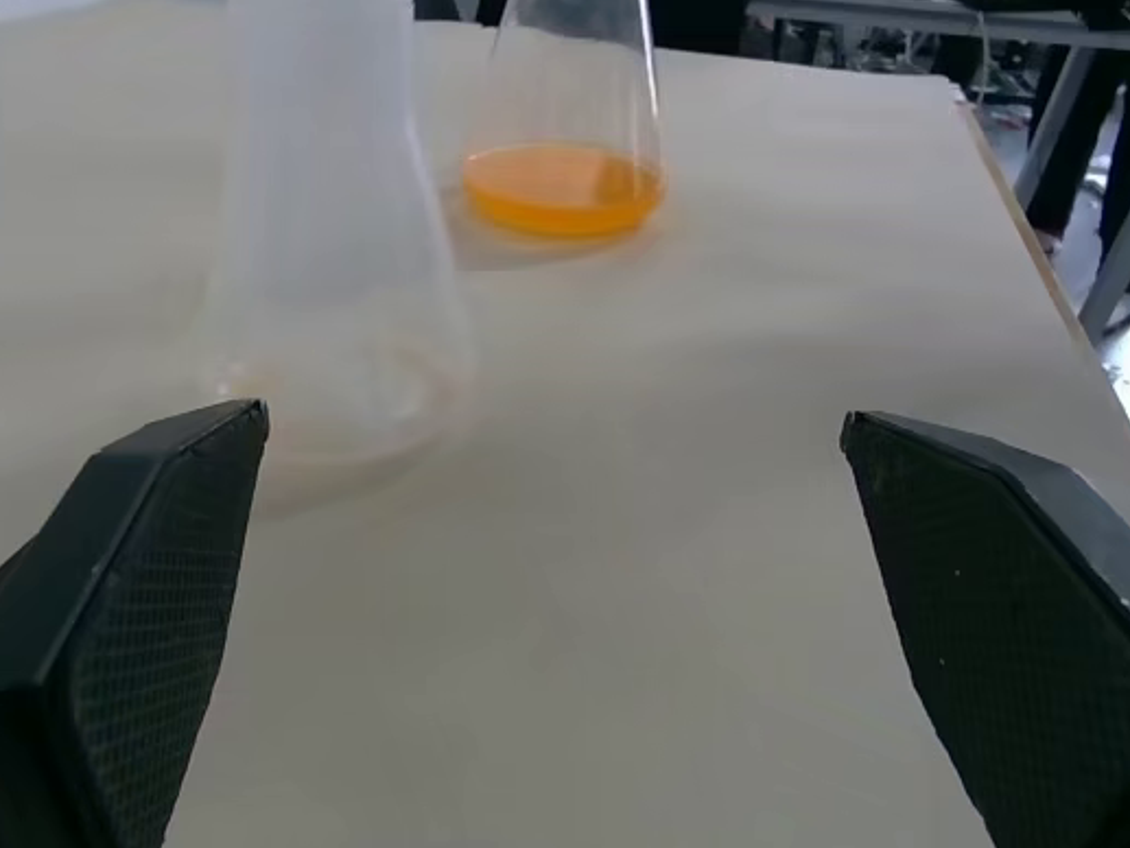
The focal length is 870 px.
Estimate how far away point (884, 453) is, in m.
0.095
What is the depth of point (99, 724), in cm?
6.1
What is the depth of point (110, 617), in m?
0.063
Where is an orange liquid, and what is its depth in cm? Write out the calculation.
Position in the image: (525, 199)
Edge pixels: (466, 190), (663, 190)
Apparent span = 663 - 466 = 197 px
Real span ≈ 8.9 cm
Distance = focal length · real span / apparent span = 870 · 8.9 / 197 = 39.3 cm
